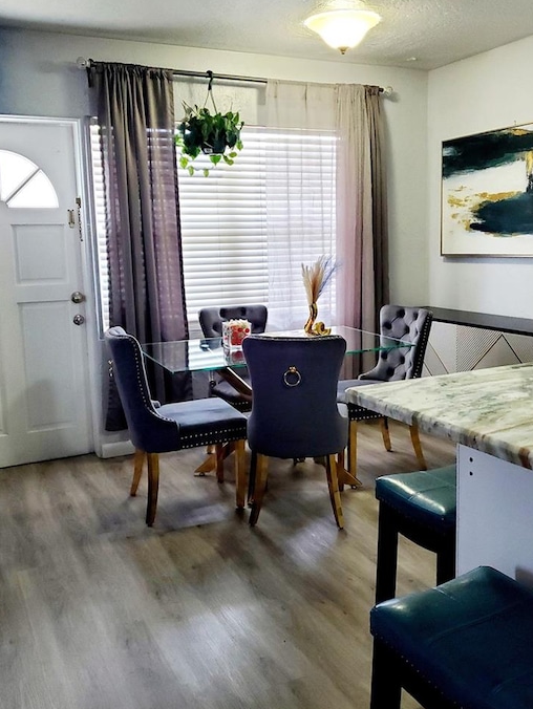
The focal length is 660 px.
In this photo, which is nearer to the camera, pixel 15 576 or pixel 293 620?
pixel 293 620

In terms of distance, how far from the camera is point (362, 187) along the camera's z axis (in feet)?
15.8

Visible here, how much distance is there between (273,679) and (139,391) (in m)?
1.51

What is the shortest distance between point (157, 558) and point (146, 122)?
2.64 metres

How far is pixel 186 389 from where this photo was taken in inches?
173

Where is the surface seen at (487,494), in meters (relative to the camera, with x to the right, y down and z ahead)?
(0.47, 0.30, 1.40)

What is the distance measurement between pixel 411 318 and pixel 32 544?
2490 millimetres

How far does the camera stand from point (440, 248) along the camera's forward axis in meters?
5.09

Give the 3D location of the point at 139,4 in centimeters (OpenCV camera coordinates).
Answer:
(-67, -184, 345)

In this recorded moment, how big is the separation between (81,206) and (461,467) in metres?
3.39

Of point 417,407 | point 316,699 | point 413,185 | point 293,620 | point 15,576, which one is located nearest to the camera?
point 417,407

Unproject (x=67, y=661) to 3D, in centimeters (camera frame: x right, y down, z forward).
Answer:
(-66, 102, 223)

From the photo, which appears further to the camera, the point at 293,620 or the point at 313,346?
the point at 313,346

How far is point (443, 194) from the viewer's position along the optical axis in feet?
16.3

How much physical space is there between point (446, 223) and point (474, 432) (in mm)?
4112

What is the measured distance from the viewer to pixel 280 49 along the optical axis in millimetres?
4404

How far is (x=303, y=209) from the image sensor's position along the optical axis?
473 centimetres

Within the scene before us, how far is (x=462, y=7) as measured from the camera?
3.56m

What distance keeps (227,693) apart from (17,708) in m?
0.62

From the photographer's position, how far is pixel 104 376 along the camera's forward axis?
4265mm

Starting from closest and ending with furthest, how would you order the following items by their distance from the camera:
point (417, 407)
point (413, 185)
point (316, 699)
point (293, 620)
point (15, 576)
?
point (417, 407), point (316, 699), point (293, 620), point (15, 576), point (413, 185)

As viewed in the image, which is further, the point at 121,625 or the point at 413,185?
the point at 413,185

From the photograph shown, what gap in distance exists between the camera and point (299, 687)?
204cm
